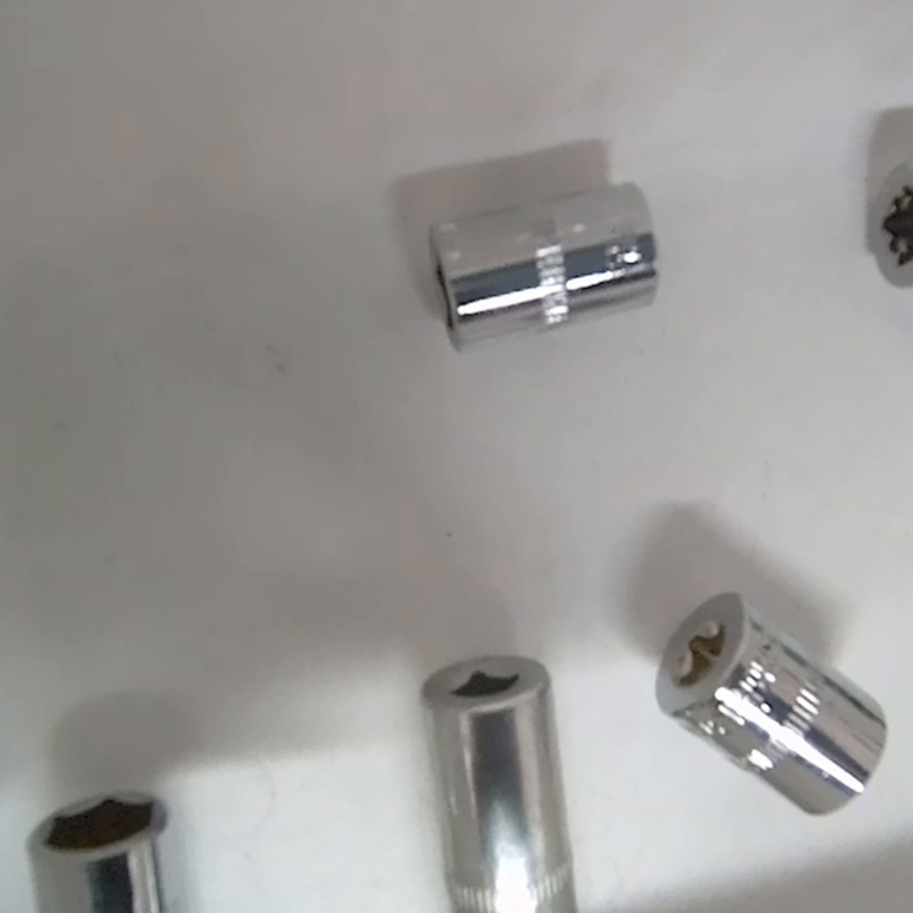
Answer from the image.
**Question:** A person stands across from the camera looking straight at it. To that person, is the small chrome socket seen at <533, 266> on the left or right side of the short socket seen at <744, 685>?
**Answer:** Right

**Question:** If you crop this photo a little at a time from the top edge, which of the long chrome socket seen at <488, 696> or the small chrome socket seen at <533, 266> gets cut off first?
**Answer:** The small chrome socket

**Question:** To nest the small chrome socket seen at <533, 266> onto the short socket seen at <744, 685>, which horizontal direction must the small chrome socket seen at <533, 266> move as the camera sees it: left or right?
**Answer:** Right

